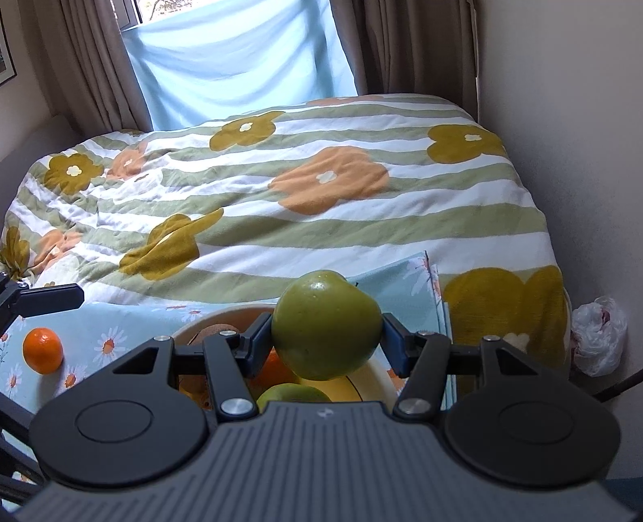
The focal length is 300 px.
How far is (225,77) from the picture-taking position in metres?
1.234

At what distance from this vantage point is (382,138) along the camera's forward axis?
0.784 meters

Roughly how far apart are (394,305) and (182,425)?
0.689 ft

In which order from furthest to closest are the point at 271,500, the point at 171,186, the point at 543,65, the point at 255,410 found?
the point at 171,186, the point at 543,65, the point at 255,410, the point at 271,500

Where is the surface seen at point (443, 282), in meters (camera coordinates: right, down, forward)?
(0.187, 0.034, 0.438)

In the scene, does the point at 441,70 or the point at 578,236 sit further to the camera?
the point at 441,70

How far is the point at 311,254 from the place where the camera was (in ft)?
1.805

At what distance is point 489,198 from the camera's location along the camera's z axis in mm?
504

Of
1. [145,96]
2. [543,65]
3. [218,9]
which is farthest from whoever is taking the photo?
[145,96]

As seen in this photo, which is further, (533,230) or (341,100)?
(341,100)

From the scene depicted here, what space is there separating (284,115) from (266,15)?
1.964 feet

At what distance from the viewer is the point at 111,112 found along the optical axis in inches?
46.73

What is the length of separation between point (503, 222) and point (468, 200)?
0.286ft

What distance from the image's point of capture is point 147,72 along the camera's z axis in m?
1.178

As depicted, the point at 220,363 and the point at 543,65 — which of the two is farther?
the point at 543,65

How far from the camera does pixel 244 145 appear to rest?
35.15 inches

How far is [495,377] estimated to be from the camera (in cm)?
6.5

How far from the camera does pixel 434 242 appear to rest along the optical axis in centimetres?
48.7

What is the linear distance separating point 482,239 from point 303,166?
0.478 m

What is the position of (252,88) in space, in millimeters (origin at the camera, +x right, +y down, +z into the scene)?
(-340, -838, 1274)

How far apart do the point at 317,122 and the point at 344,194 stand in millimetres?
409

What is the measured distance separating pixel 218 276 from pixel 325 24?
1204 millimetres

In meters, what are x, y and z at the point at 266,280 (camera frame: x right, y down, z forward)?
(-0.097, 0.035, 0.530)
